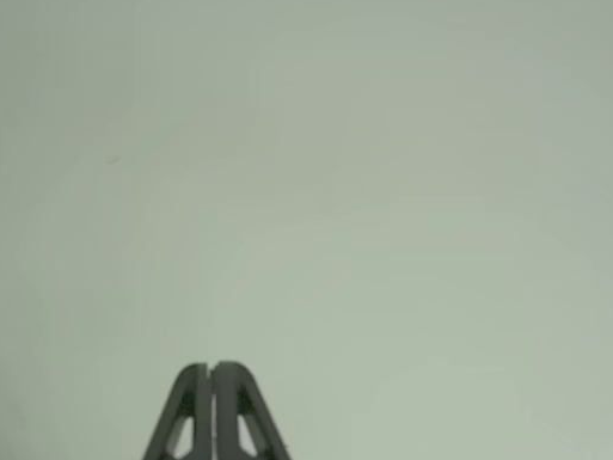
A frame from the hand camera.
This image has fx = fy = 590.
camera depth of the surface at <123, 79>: 61.5 centimetres
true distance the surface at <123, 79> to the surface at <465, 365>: 55.1 centimetres
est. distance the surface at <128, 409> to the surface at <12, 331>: 19.3 centimetres
